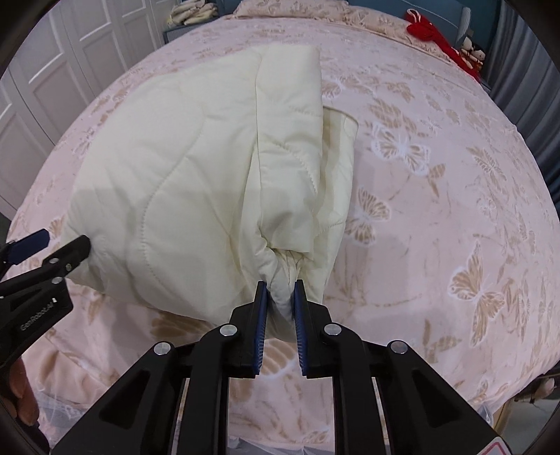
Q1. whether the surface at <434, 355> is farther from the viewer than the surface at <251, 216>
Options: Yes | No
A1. Yes

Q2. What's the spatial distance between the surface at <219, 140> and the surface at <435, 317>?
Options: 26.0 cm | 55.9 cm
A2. 26.0 cm

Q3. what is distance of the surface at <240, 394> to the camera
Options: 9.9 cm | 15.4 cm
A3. 15.4 cm

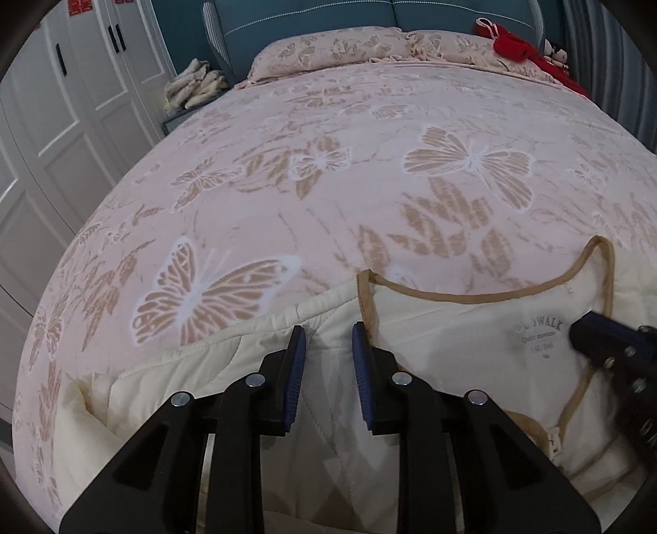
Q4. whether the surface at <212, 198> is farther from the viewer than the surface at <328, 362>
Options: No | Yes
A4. Yes

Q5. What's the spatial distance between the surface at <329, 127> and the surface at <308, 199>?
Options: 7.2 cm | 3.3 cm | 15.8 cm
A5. 15.8 cm

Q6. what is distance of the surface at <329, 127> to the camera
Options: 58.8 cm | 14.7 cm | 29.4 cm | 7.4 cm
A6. 29.4 cm

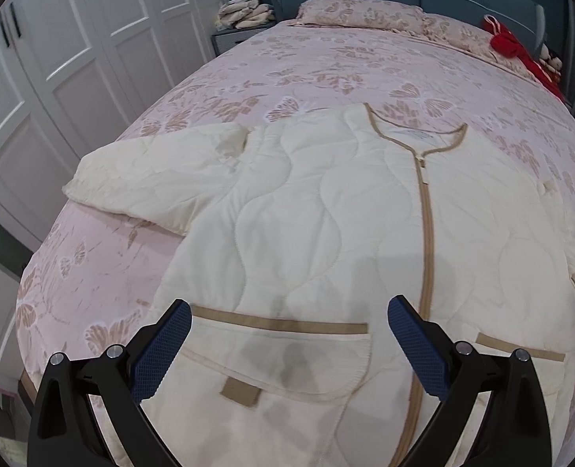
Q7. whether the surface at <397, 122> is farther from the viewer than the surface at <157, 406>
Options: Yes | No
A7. Yes

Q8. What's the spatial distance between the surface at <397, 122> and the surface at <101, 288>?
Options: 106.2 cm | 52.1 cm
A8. 52.1 cm

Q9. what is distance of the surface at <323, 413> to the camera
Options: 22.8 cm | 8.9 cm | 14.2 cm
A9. 14.2 cm

